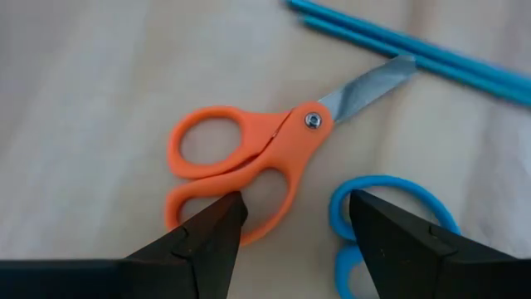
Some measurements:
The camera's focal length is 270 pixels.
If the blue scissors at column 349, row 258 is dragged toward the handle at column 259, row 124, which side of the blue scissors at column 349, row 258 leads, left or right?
left
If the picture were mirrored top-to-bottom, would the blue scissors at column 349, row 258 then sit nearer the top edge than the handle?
yes
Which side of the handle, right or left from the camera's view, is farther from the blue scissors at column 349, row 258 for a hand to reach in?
left
